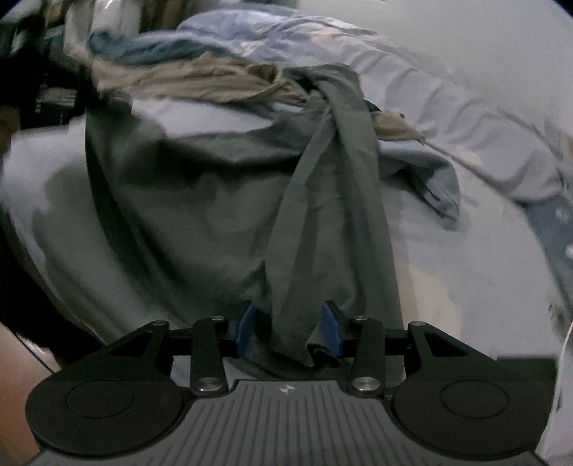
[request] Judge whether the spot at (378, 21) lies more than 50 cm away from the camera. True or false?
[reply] true
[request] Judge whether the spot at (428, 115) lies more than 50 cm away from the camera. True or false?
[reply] true
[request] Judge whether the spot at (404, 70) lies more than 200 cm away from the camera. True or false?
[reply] false
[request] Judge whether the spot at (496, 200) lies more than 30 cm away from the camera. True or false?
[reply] true
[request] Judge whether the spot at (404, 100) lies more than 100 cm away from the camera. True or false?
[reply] false
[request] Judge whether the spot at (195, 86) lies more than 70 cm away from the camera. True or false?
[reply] false
